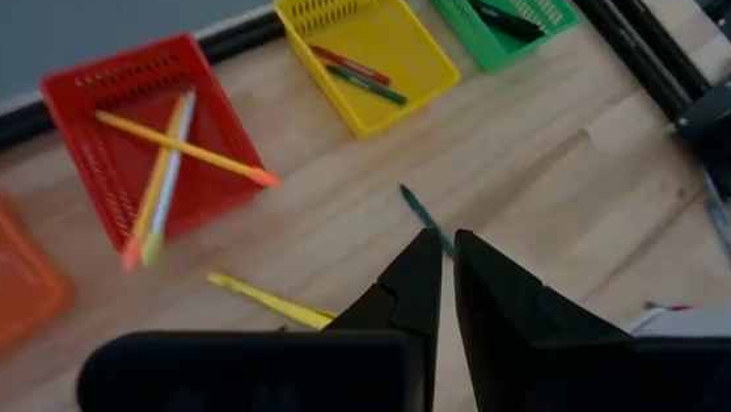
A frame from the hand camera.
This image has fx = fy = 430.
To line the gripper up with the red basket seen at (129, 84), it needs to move 24.8 cm left.
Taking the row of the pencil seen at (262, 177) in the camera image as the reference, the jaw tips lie below it.
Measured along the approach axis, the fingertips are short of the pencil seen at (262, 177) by 20.0 cm.
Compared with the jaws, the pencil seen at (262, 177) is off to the left.
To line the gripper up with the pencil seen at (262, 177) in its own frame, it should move 12.3 cm left and 5.1 cm down.
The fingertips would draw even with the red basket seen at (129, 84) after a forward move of 25.9 cm.
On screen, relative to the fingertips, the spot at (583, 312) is lower.
